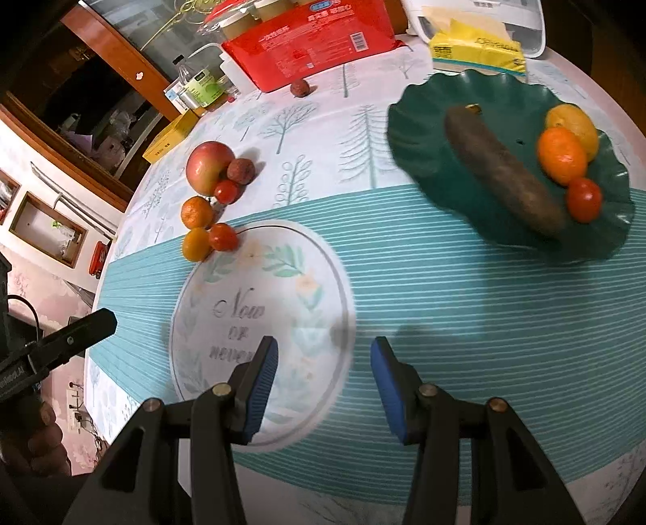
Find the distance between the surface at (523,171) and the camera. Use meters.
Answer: 0.107
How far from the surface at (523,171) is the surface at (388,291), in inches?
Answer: 4.9
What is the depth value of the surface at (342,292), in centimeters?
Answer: 16.8
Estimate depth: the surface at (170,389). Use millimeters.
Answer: 203
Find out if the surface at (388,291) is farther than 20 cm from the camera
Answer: no
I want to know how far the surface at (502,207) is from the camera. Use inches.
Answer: 5.1
